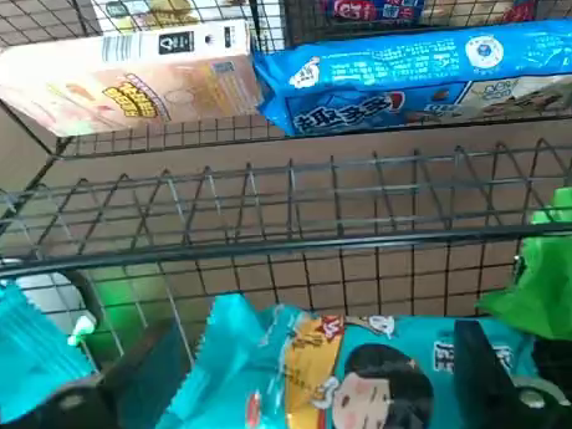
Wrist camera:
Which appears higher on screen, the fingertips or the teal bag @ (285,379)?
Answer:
In the picture, the fingertips appear higher than the teal bag @ (285,379).
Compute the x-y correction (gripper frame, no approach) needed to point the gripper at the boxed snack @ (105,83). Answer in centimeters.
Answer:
You'd move 13.7 centimetres left and 8.3 centimetres up.
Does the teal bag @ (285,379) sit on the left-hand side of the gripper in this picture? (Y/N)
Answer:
Y
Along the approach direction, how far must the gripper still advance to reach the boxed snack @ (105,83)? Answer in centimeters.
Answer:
Looks like 14.3 centimetres.
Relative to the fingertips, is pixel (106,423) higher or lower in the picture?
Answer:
In the picture, pixel (106,423) appears lower than the fingertips.
